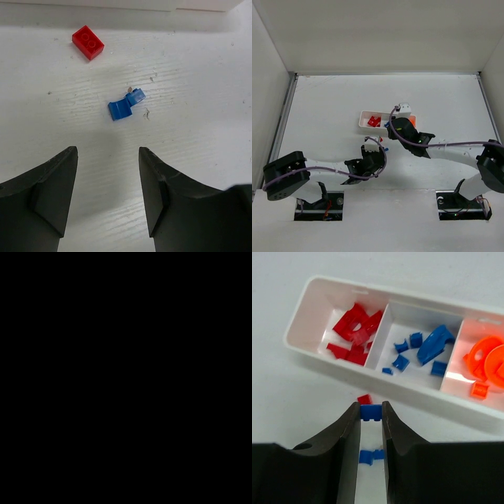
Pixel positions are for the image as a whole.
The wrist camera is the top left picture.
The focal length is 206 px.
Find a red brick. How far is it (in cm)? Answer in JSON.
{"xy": [88, 42], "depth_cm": 17.8}
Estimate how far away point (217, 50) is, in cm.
21.4
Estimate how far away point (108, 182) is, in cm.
17.4
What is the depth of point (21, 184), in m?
0.080
